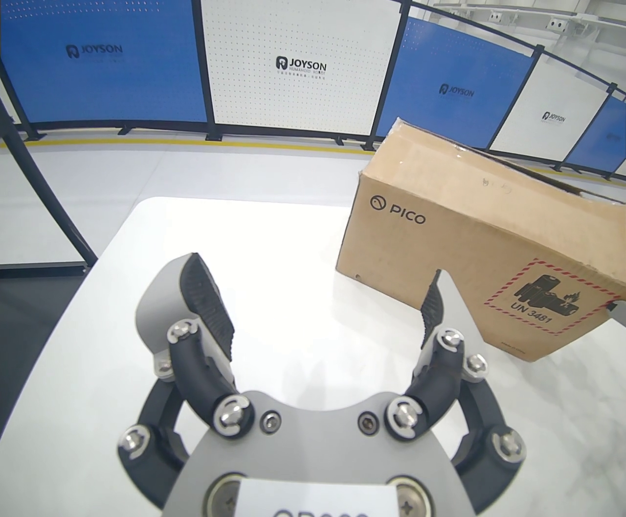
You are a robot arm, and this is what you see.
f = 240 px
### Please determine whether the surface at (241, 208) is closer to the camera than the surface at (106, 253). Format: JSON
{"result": false}

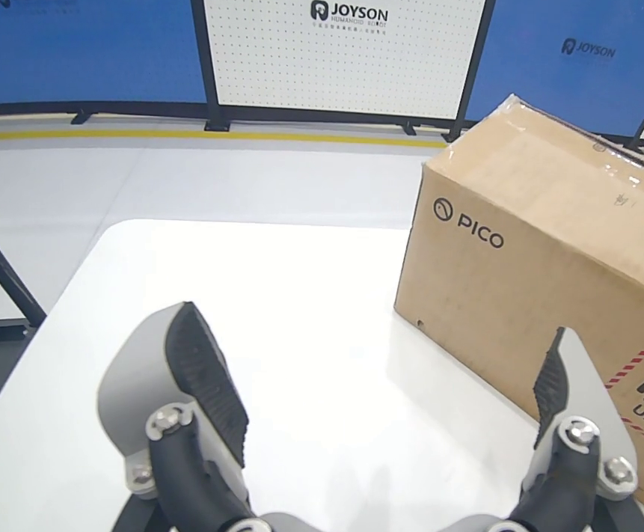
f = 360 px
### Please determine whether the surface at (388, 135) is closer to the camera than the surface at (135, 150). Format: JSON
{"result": false}

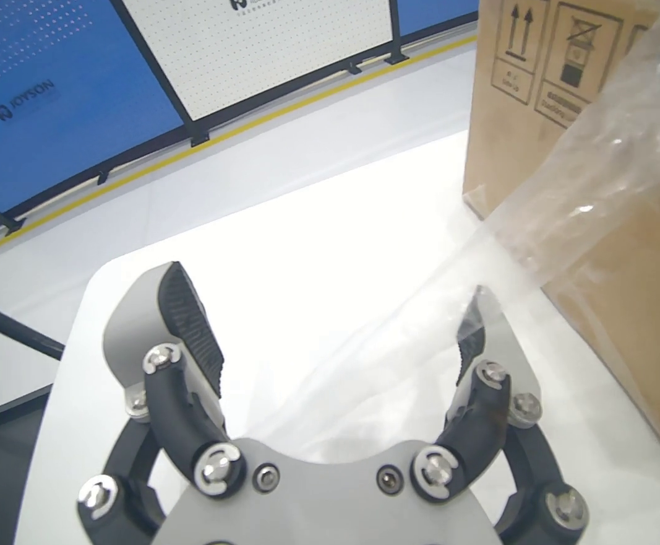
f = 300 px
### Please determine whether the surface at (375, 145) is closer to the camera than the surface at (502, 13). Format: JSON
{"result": false}

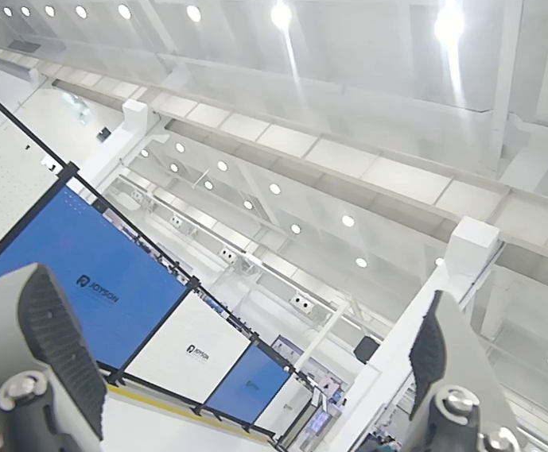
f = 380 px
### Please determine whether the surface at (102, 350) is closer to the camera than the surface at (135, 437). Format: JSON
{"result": false}

